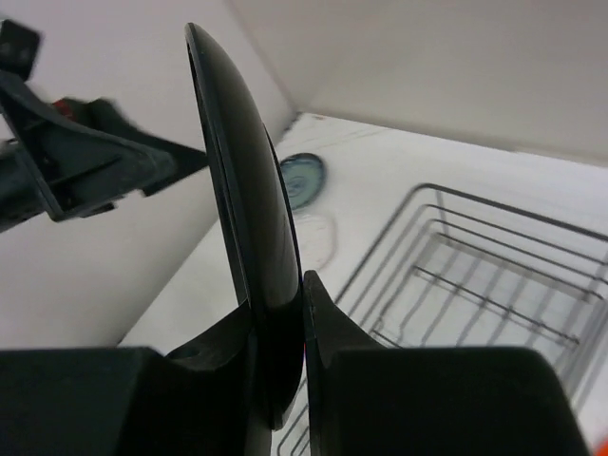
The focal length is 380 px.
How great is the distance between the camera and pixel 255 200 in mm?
104

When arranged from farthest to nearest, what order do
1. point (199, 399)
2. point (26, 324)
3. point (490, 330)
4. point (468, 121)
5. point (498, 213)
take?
point (26, 324) > point (468, 121) > point (498, 213) > point (490, 330) > point (199, 399)

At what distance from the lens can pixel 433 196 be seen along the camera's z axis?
60.6cm

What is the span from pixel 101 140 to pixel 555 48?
1.581ft

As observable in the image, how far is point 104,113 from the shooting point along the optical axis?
34.4 cm

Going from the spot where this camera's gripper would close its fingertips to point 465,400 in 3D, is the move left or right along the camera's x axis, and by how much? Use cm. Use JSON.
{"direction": "right", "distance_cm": 1.8}

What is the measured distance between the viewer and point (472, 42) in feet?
1.577

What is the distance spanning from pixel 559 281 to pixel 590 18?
29.1 cm

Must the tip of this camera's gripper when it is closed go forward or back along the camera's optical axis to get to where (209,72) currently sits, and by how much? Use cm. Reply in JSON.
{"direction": "back", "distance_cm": 4.4}

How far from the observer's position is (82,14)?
22.60 inches

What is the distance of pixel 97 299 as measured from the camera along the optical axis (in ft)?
2.459

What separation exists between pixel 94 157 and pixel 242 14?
60.6 cm

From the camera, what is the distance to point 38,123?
0.239 meters

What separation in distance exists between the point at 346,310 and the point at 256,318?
1.602 ft

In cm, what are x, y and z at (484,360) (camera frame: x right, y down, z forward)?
(1.6, 1.1, 3.3)

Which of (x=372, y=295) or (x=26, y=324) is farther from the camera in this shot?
(x=26, y=324)

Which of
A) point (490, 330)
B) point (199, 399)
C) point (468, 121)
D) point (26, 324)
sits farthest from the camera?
point (26, 324)

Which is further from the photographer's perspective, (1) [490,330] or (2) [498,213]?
(2) [498,213]

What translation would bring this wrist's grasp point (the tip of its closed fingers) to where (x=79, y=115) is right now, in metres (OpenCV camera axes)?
(-0.188, -0.117, 0.167)

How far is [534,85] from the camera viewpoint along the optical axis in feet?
1.568

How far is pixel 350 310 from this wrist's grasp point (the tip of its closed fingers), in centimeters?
43.0

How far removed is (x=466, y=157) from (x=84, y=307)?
76.6 centimetres

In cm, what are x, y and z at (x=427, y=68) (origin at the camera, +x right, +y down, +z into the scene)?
(18.4, -24.4, 56.2)

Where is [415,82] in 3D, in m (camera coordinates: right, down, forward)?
(0.176, -0.238, 0.599)

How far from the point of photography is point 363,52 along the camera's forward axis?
2.019 ft

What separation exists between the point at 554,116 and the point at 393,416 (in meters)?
0.597

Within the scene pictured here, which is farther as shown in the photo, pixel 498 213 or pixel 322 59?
pixel 322 59
